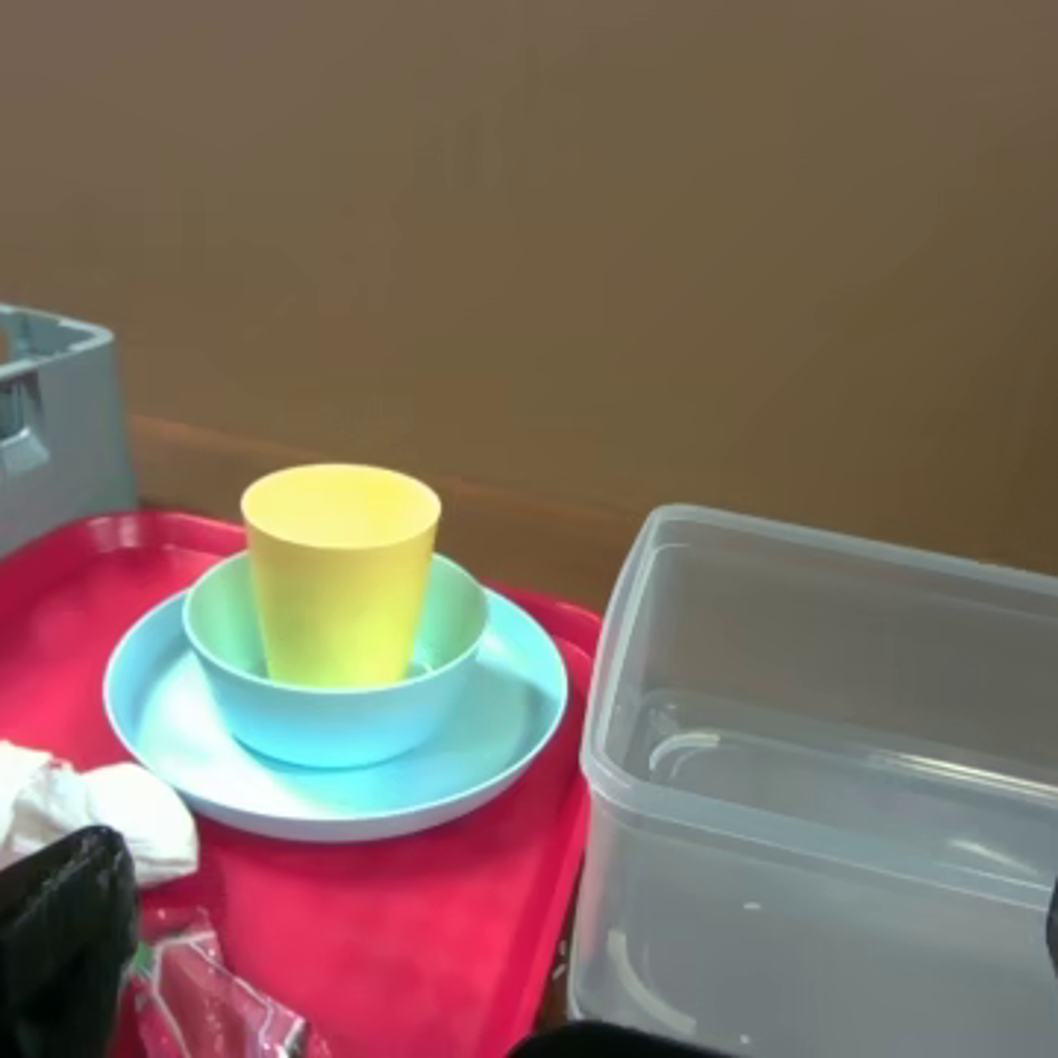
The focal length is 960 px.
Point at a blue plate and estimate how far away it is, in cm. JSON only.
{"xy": [389, 797], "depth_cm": 34.7}
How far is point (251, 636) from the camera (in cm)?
38.4
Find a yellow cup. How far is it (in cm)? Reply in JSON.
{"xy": [339, 518], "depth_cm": 37.7}
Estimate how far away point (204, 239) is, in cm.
61.4
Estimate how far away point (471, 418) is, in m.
0.632
